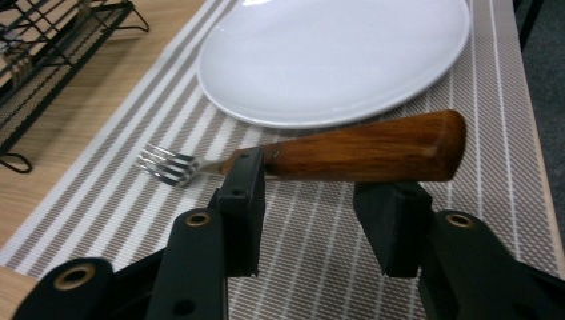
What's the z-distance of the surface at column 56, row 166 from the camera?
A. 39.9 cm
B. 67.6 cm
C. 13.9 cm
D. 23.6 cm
D
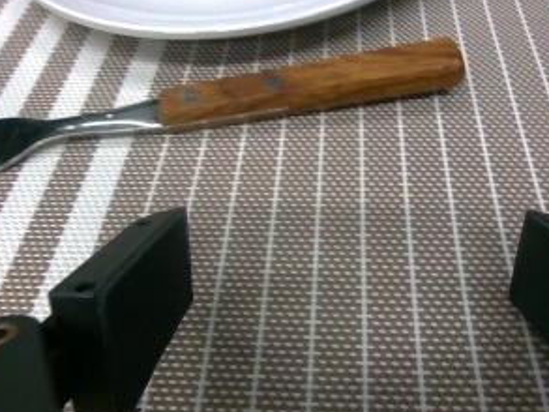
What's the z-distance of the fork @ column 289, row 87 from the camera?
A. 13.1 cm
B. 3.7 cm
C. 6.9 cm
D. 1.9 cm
A
